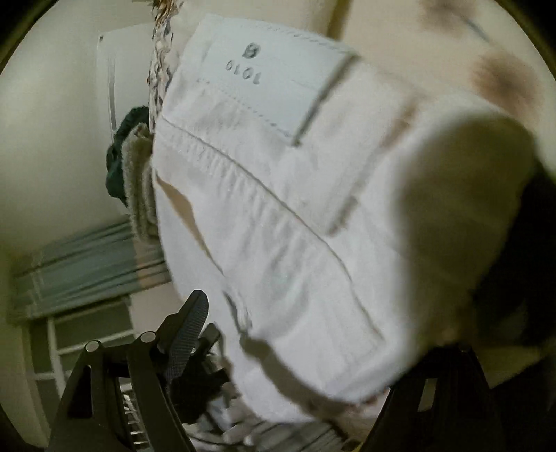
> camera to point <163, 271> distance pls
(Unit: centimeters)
Point <163, 271> sits about 161.8 cm away.
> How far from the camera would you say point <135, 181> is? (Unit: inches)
Depth: 14.7 in.
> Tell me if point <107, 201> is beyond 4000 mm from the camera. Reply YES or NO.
NO
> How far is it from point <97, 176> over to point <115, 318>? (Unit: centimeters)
It comes to 129.9 cm.
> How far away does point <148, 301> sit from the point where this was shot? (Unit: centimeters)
Maybe 149.7 cm.
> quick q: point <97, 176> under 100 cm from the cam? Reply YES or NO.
NO
